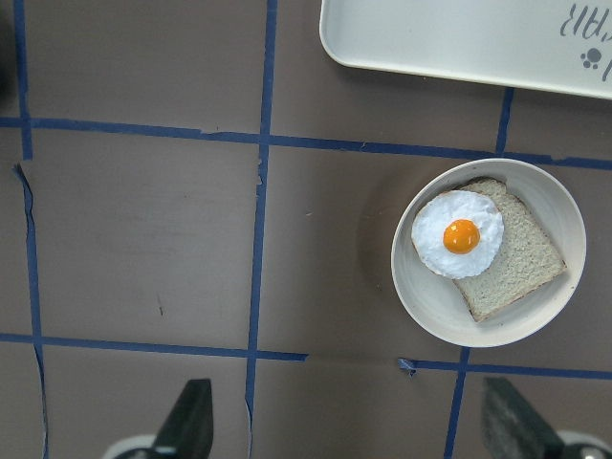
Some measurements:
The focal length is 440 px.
gripper approach distance the plate at pixel (430, 296) ... 31.8 cm
the plate at pixel (430, 296) left or right of hand ... right
